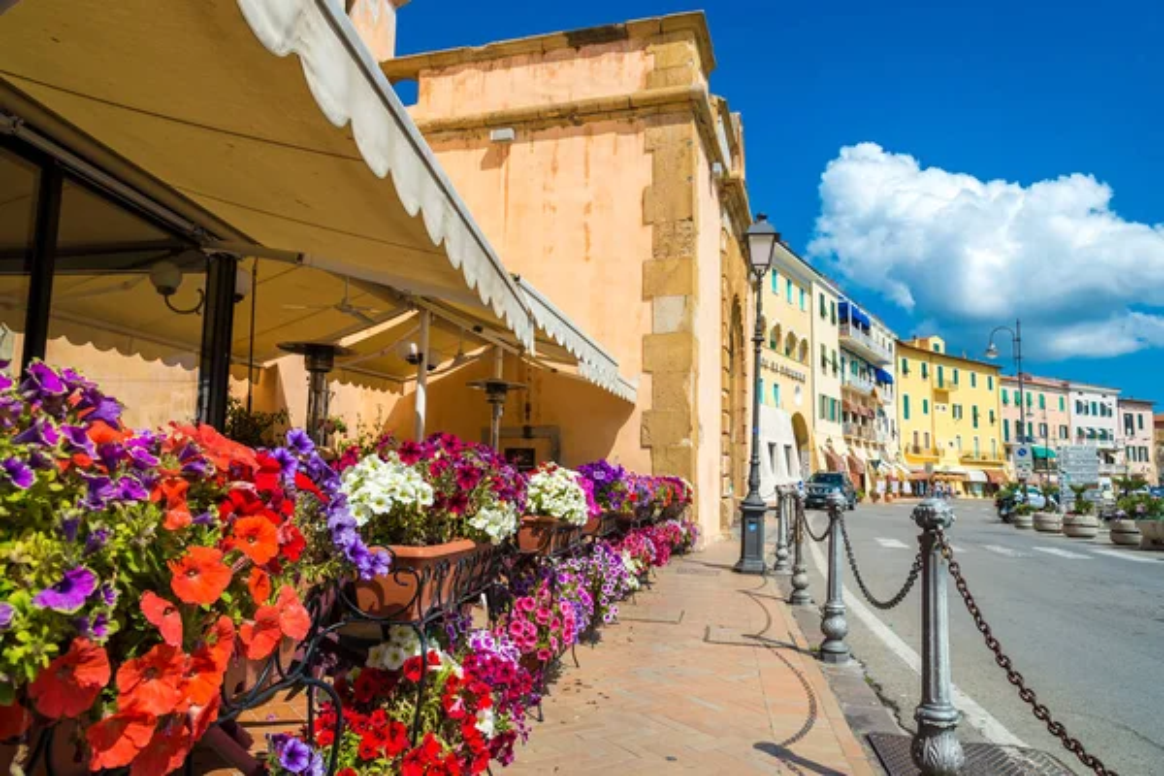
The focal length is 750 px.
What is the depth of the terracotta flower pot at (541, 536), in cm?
418.0
